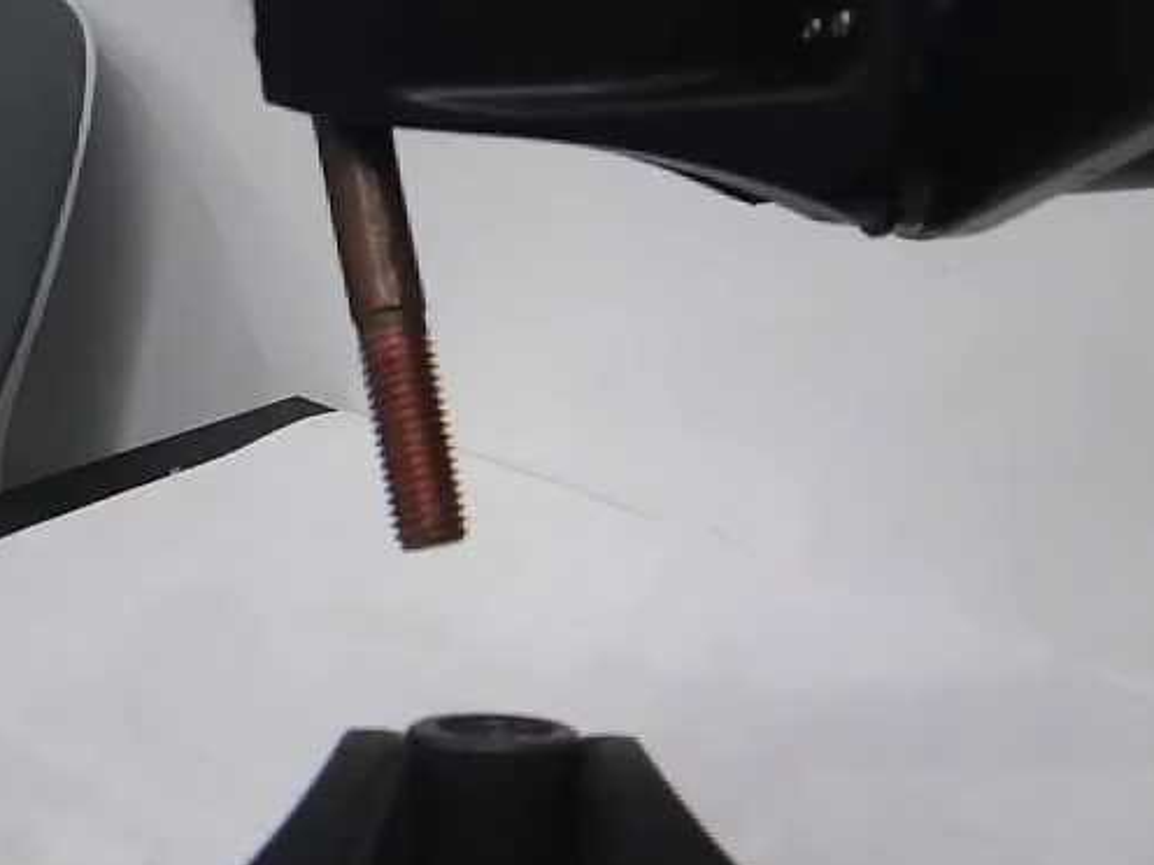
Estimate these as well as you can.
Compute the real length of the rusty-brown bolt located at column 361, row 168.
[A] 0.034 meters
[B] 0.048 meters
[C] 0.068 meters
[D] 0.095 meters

[B]

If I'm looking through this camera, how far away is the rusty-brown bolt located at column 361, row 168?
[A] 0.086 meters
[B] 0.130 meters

[B]

